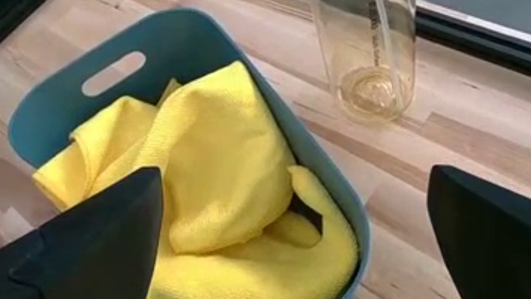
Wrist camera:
how to center the jaws on the towel at pixel (255,266)? left or right, up or down, how much left 0.5 inches / down 6.5 inches
Tell me the along-axis distance from the gripper's tips to the towel at pixel (255,266). 6.9 inches
